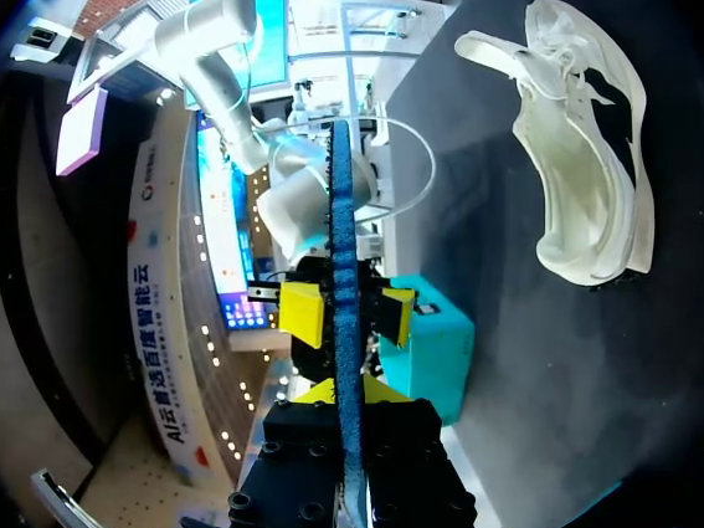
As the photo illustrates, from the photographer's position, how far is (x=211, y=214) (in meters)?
6.408

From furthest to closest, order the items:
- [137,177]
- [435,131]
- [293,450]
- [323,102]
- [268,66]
1. [137,177]
2. [323,102]
3. [268,66]
4. [435,131]
5. [293,450]

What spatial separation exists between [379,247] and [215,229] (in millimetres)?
5566

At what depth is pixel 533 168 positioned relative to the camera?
0.269m

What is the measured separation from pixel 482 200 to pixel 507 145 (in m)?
0.119

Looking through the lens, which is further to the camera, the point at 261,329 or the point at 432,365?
the point at 261,329

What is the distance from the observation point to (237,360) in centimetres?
716.1

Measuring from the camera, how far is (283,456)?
0.061 meters

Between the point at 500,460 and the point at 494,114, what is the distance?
1.976ft

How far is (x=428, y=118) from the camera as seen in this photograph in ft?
1.878

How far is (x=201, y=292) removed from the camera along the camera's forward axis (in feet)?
20.417

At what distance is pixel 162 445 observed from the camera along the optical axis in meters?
3.974

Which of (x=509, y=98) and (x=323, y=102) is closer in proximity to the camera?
(x=509, y=98)

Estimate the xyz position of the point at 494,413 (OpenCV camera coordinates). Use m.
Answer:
(0.267, 0.275, 0.380)

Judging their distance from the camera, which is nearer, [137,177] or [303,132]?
[303,132]

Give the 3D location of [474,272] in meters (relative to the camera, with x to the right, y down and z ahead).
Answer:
(0.237, 0.015, 0.469)

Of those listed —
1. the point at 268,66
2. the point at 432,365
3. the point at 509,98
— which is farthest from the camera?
the point at 268,66

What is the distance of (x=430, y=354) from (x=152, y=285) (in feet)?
21.172

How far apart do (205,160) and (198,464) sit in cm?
791.6

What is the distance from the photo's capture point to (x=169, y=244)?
485.7cm

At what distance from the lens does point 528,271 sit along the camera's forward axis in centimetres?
31.1

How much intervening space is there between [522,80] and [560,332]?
0.282 meters

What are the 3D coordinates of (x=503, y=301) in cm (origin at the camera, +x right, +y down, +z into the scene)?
(24.7, 5.9, 37.6)
